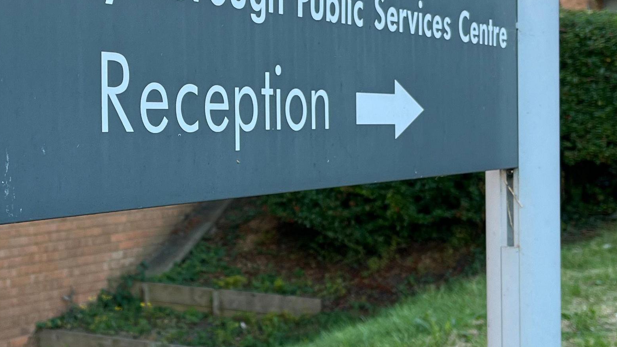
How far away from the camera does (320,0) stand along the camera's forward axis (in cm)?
174

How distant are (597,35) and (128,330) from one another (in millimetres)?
4948

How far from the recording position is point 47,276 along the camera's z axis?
8753 mm

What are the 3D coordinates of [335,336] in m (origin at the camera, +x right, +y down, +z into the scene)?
(0.16, 1.00, 6.87)

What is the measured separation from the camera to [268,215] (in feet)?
36.2

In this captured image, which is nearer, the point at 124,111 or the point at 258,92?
the point at 124,111

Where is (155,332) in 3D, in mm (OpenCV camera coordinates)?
(-1241, 1286, 8856)

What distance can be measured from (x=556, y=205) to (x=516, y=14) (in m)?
0.42

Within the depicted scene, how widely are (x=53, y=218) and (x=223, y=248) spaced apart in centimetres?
932

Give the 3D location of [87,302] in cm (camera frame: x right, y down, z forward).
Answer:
(-188, 110, 920)

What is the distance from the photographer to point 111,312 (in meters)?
9.16

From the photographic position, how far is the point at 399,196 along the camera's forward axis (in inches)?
390

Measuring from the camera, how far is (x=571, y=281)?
778 centimetres

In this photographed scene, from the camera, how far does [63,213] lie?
1218mm

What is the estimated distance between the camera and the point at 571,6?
82.0ft

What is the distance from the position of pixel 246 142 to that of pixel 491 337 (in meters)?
1.04

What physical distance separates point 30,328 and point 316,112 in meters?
7.35

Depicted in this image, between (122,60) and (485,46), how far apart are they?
113 centimetres

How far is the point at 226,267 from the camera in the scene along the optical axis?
10106 millimetres
